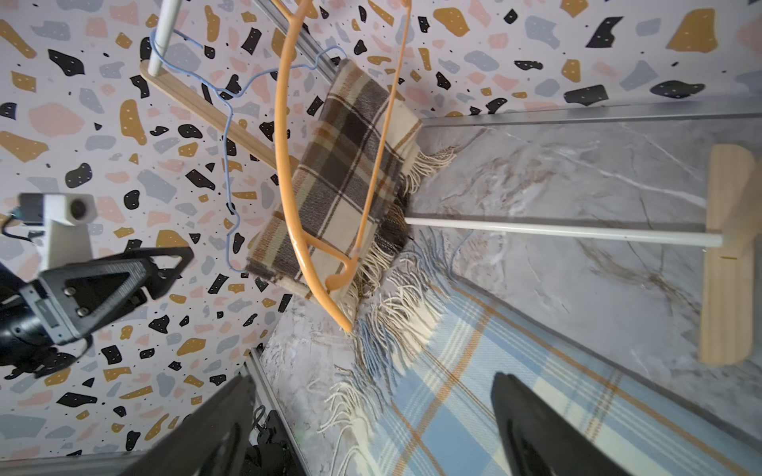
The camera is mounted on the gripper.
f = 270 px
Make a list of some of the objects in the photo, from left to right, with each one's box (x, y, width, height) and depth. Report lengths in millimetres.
- brown plaid scarf: [247, 60, 207, 259]; 447 mm
- light blue plaid scarf: [324, 234, 438, 242]; 397 mm

